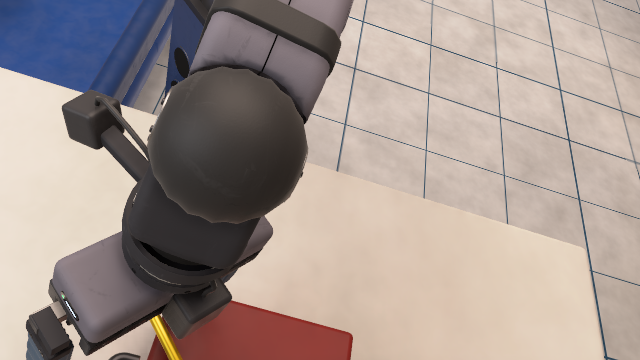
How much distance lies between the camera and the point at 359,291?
67.5cm

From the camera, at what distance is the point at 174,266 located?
1.004 ft

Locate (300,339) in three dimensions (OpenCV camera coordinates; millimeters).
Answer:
(-18, 149, 539)

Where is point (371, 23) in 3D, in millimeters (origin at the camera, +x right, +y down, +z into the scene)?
(211, -642, 2365)

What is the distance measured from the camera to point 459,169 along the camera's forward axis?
2.007 metres

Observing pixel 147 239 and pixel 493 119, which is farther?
pixel 493 119

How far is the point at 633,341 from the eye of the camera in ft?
5.830

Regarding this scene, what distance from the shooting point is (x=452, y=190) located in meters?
1.937

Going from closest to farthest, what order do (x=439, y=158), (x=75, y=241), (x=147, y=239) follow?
(x=147, y=239), (x=75, y=241), (x=439, y=158)

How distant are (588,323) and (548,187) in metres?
1.432

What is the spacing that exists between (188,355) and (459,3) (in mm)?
2474

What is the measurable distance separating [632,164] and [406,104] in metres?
0.971

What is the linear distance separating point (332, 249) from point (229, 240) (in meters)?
0.415

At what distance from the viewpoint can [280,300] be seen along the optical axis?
2.098ft

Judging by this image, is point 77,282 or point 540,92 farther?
point 540,92

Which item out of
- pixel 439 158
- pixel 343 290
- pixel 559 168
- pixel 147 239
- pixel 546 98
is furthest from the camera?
pixel 546 98

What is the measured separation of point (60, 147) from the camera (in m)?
0.675

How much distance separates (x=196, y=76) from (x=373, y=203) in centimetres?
53.2

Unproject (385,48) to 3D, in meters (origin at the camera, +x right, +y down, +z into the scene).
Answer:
(0.261, -0.523, 2.293)

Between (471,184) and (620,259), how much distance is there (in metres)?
0.568

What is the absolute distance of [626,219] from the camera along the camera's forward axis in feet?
6.890

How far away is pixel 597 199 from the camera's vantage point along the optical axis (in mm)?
2120

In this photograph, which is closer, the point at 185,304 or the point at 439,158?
the point at 185,304
